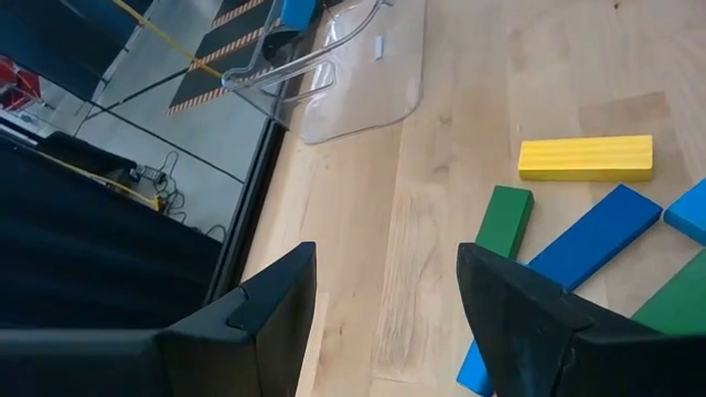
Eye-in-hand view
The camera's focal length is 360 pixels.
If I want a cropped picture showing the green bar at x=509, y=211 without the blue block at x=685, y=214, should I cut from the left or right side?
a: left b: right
b
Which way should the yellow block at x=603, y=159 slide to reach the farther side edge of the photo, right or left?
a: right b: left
b
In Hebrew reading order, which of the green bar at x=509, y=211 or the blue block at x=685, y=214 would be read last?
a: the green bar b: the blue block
a
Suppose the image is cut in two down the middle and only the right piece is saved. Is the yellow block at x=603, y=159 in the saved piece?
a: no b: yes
b
